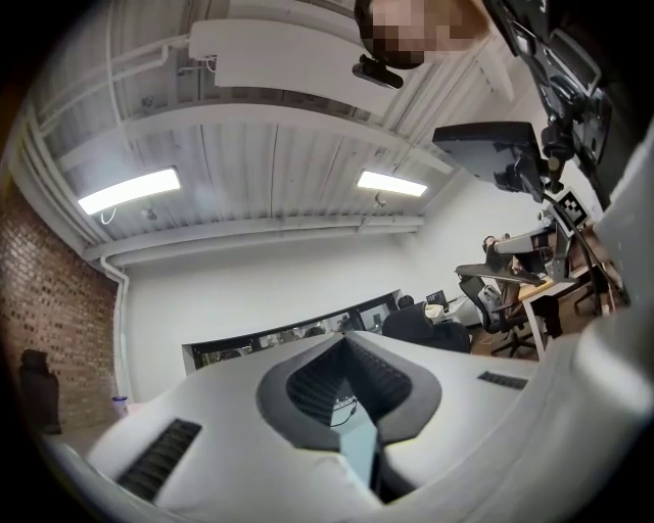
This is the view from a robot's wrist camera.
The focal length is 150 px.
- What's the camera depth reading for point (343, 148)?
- 5.2 ft
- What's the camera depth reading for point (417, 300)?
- 8.9 ft
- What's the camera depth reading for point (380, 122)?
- 4.5 ft
